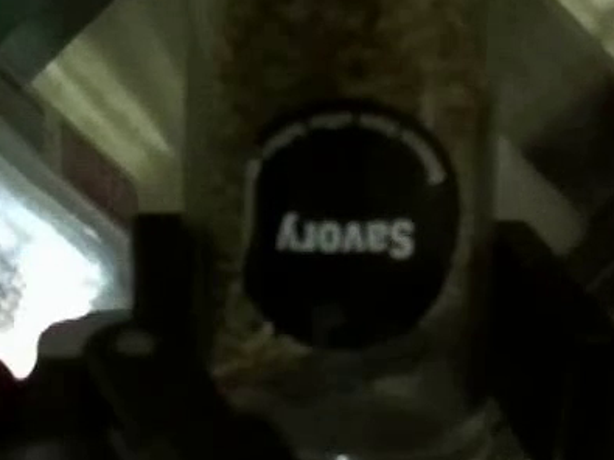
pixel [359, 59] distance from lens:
13.8 cm.
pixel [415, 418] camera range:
14.9 cm.
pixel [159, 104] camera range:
22.9 cm.
